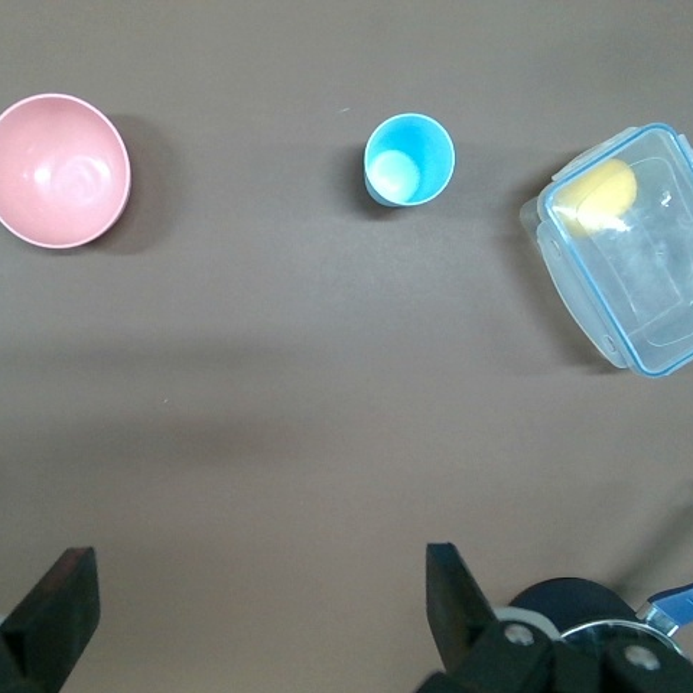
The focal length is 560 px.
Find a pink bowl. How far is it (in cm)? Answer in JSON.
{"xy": [55, 166], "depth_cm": 54.2}
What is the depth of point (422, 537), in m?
0.595
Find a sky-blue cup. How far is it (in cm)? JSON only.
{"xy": [410, 150], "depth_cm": 53.4}
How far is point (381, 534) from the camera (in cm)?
59.4
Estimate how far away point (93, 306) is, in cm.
56.7
